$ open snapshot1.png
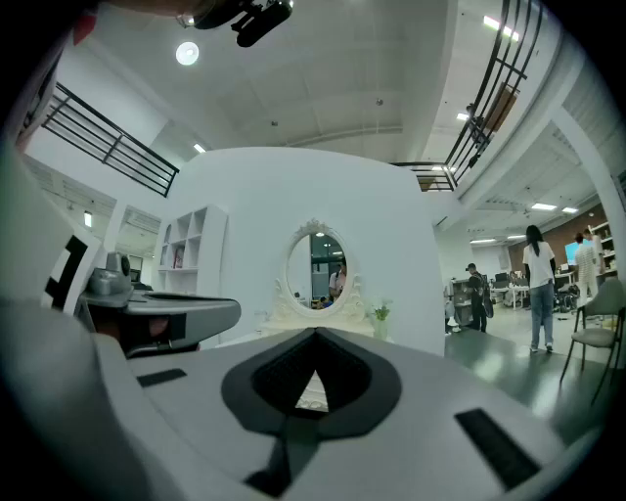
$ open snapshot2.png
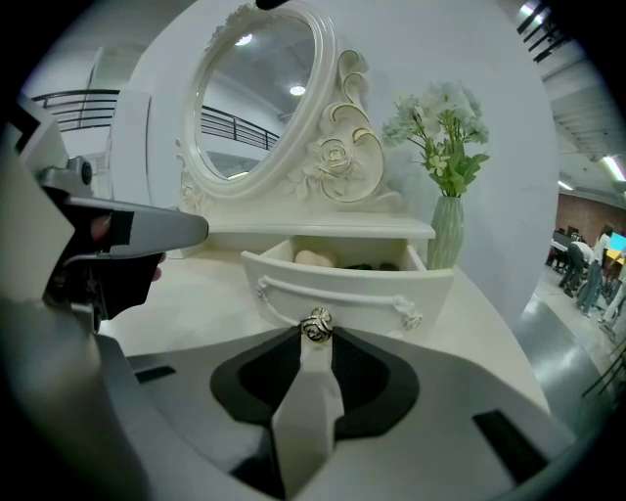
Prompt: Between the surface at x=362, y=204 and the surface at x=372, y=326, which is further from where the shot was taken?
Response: The surface at x=362, y=204

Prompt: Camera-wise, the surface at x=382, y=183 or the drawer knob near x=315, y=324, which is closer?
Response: The drawer knob near x=315, y=324

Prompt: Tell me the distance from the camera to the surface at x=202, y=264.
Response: 0.31 m

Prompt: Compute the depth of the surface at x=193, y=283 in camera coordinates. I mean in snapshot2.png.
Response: 0.24 m

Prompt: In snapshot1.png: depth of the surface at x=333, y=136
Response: 3.97 m

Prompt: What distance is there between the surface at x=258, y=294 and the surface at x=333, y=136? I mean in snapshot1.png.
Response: 5.02 m

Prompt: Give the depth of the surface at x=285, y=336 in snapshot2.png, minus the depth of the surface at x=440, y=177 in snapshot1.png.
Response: -2.48 m

